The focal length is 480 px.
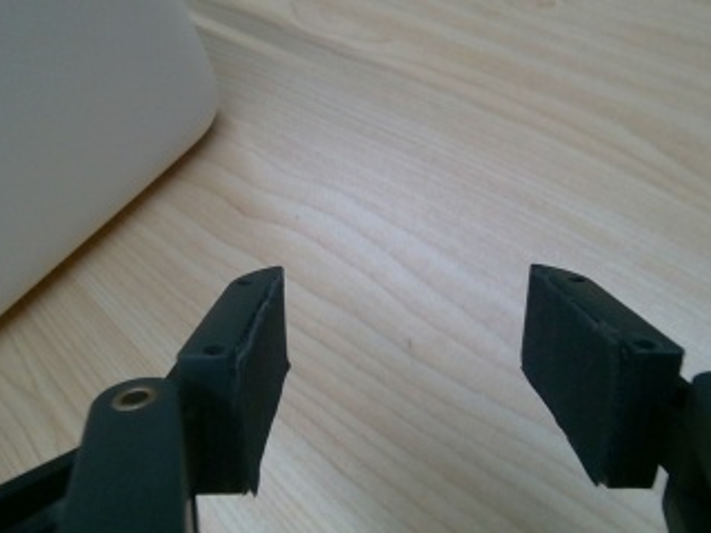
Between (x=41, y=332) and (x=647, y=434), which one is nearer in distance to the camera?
(x=647, y=434)

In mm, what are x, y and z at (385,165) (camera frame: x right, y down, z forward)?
(14, -47, 223)

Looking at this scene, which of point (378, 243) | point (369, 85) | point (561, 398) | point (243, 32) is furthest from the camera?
point (243, 32)

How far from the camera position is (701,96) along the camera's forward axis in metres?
0.211

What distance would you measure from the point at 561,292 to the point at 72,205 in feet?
0.615

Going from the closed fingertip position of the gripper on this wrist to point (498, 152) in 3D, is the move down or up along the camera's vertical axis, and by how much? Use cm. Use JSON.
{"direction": "up", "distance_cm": 5.8}

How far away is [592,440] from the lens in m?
0.077

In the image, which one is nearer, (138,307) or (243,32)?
(138,307)

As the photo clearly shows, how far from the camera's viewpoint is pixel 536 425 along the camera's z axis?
0.157 m

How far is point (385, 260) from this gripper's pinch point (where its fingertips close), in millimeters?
86

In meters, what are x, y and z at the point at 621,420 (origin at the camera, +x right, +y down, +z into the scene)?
(0.040, 0.023, 0.071)

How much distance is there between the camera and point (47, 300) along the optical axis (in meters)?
0.220

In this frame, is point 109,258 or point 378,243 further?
point 109,258

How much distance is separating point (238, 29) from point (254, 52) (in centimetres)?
2.6

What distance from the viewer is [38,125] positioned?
170 mm

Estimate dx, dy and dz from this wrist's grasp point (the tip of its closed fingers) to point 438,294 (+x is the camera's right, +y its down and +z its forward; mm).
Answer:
(21, 4, 74)

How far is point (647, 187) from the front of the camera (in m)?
0.193

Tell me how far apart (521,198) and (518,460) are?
10.4 cm

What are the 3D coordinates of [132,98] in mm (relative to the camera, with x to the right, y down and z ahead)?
(-88, -66, 191)

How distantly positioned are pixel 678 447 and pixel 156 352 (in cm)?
18.1

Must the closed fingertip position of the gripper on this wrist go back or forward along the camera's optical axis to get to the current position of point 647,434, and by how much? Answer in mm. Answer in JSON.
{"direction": "back", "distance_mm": 41}

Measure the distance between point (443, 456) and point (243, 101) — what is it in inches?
8.07

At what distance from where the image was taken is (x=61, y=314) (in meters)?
0.215

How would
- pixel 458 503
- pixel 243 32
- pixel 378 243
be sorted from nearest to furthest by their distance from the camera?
pixel 458 503 < pixel 378 243 < pixel 243 32

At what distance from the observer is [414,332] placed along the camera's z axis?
18.0 cm

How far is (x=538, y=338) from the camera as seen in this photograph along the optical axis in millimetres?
97

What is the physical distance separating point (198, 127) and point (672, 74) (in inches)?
8.70
